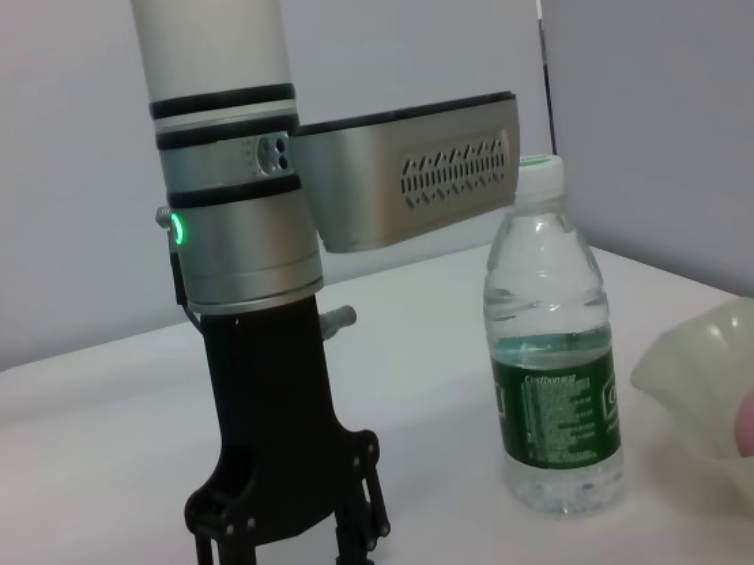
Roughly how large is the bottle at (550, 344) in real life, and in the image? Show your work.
True size: about 17.6 cm
Opposite edges: (528, 159), (571, 514)
Size in pixels = sqrt((571 - 528)^2 + (514 - 159)^2) = 358 px
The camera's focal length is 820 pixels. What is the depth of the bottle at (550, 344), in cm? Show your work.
Depth = focal length * true size / size in pixels = 820 * 17.6 / 358 = 40.3 cm
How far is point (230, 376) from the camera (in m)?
0.31
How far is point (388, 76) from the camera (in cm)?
83.6
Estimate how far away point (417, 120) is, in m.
0.29
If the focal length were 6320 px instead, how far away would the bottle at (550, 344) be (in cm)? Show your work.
Depth = focal length * true size / size in pixels = 6320 * 17.6 / 358 = 310.7 cm
